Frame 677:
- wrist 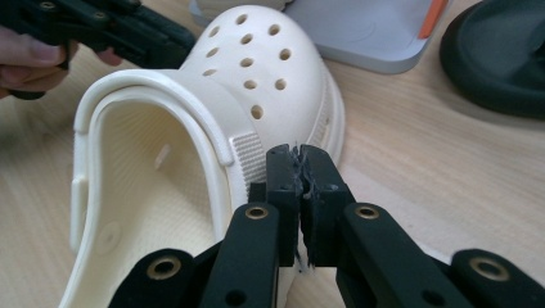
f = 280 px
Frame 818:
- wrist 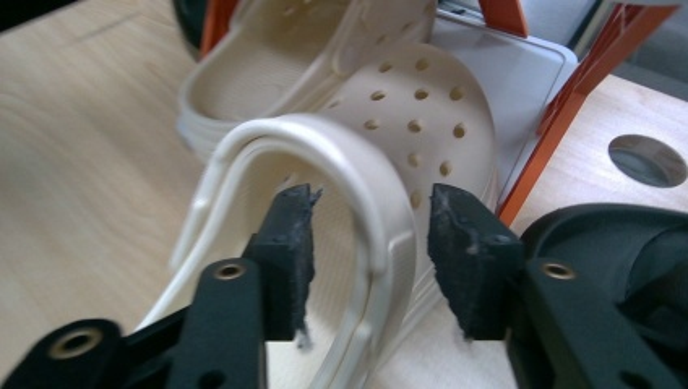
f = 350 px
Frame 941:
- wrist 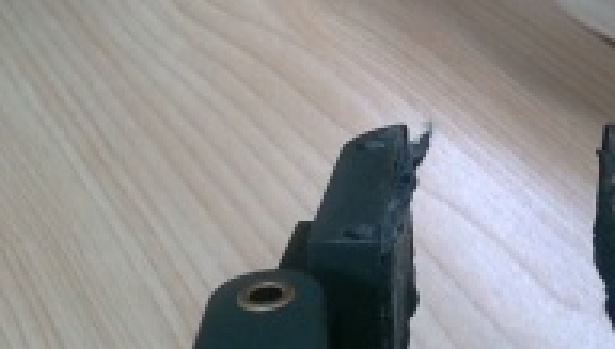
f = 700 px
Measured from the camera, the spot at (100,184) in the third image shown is 8.8 inches away.
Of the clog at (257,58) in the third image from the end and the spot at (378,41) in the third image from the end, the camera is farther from the spot at (378,41) in the third image from the end.
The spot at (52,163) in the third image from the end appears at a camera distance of 9.4 inches.
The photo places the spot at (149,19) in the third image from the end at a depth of 6.8 inches.
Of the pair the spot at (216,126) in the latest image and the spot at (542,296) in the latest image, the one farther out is the spot at (216,126) in the latest image.
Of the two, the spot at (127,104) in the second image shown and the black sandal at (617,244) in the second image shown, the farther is the spot at (127,104) in the second image shown.
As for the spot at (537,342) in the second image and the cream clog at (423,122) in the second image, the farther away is the cream clog at (423,122) in the second image.
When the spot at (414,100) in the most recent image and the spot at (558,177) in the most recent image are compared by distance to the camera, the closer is the spot at (558,177) in the most recent image.
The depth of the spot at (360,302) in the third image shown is 3.0 inches.
